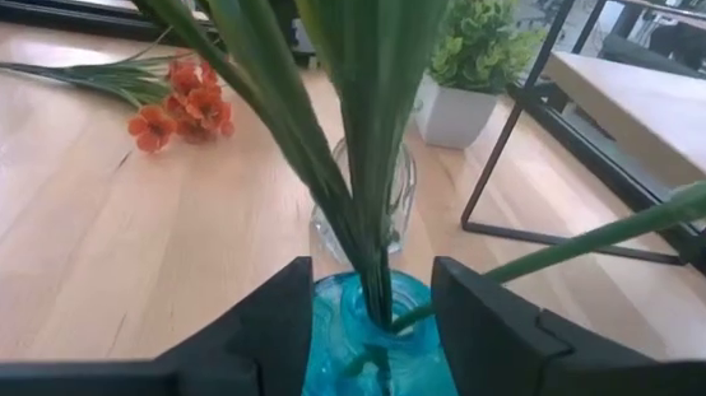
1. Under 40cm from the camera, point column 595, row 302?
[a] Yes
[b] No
[a] Yes
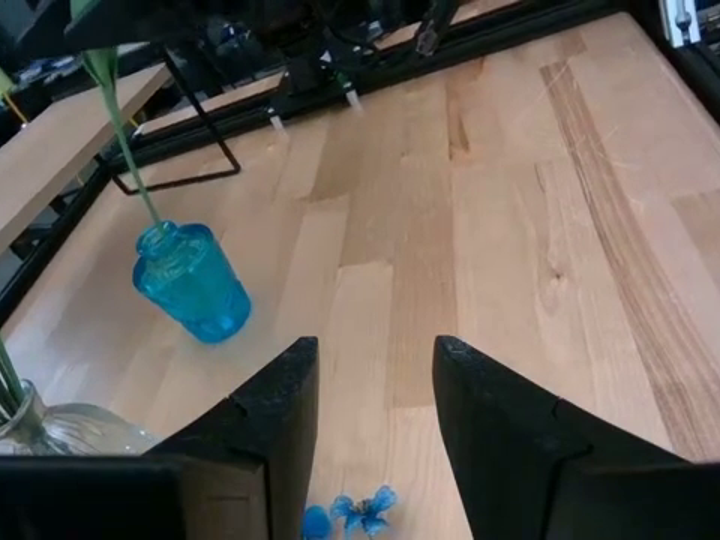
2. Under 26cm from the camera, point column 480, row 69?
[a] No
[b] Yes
[a] No
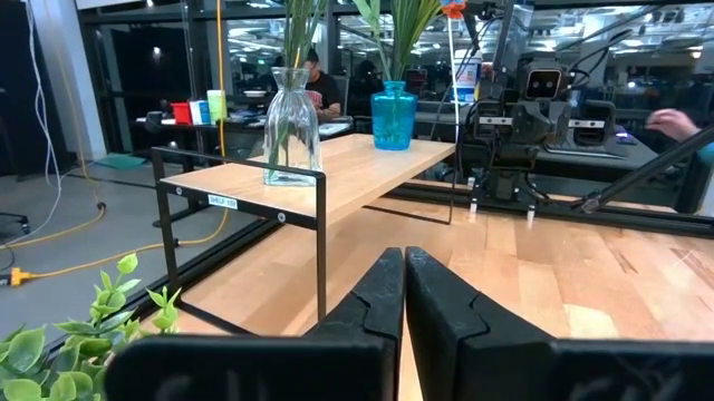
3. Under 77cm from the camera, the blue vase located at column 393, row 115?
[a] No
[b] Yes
[b] Yes
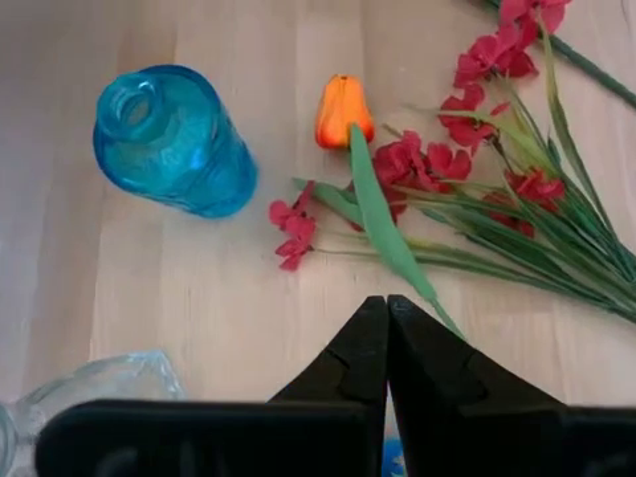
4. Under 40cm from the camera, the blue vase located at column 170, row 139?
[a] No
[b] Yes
[b] Yes
